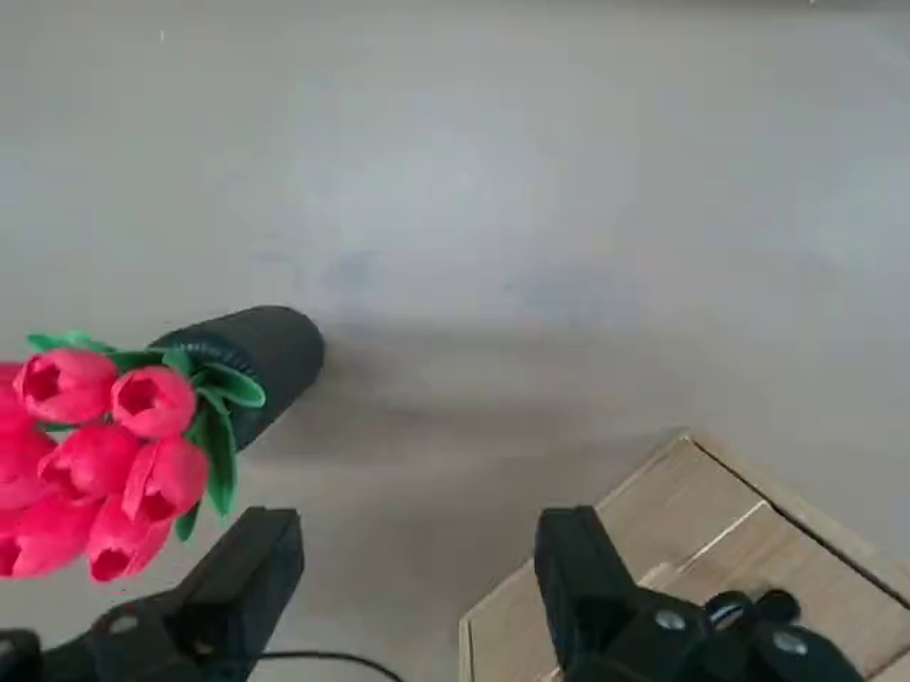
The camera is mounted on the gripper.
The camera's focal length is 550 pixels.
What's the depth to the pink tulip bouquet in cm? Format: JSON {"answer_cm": 24.0}
